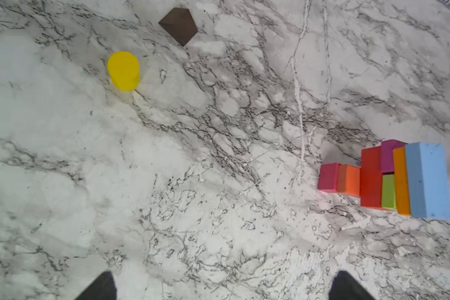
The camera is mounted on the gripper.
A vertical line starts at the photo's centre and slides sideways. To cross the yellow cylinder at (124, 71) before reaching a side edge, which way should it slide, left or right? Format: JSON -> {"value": "left"}
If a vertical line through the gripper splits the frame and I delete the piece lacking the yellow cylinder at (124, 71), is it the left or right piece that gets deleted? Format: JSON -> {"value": "right"}
